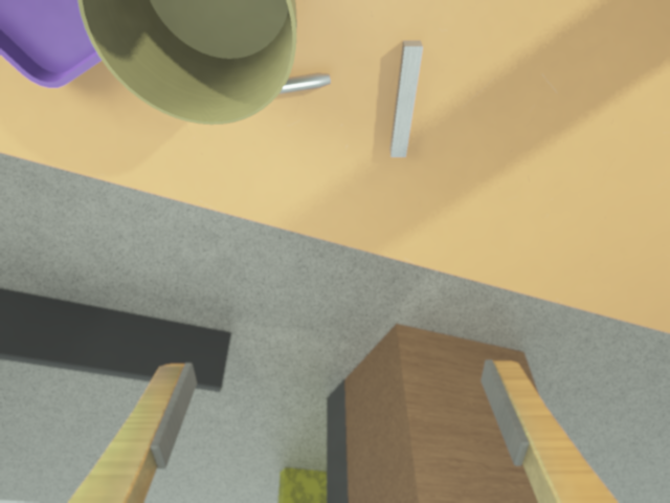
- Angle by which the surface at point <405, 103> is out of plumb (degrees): 90 deg
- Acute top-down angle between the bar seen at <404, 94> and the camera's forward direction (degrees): 1 deg
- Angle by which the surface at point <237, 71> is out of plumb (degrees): 5 deg
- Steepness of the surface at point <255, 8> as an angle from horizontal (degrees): 0 deg
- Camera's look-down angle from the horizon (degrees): 42 deg
